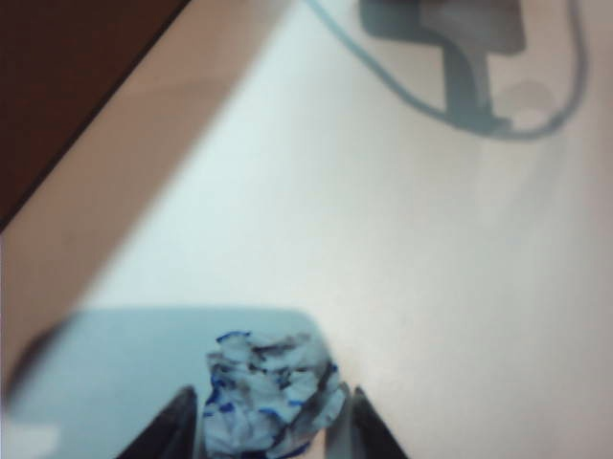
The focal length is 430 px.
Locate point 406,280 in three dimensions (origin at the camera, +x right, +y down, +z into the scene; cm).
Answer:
(2.7, 1.5, 12.8)

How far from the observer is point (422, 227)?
0.133 meters

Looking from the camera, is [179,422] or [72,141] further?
[72,141]

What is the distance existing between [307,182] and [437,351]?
0.062 metres

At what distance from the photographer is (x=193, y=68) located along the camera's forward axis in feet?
0.475

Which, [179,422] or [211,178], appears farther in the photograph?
[211,178]

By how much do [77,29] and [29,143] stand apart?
3.3cm

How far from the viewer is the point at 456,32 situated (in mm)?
156

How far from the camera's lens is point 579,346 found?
0.125 metres

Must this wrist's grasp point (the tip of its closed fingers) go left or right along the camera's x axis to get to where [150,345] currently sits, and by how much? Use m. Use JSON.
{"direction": "left", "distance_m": 0.035}

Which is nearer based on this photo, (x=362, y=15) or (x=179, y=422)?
(x=179, y=422)

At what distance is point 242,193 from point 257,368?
0.184 ft

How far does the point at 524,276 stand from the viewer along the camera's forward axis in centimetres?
13.0

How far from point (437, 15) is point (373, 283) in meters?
0.102

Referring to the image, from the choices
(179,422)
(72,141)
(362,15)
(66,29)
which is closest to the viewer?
(179,422)

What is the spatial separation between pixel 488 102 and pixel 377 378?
0.322 feet

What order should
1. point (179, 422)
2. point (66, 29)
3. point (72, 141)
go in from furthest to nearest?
point (72, 141) > point (66, 29) > point (179, 422)

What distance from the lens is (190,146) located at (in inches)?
5.37

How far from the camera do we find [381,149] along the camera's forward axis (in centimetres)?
14.0

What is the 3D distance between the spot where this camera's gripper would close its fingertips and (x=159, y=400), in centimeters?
3.7

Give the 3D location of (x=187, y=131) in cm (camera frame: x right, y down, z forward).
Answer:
(-4.0, -3.1, 13.8)

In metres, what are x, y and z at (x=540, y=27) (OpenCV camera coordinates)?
(0.082, -0.074, 0.159)

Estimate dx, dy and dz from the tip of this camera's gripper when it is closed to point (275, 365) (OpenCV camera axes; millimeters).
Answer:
(0, -8, 2)

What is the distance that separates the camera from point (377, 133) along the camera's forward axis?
0.466 ft

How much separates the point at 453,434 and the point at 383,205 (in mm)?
67

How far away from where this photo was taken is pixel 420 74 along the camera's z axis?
150 millimetres
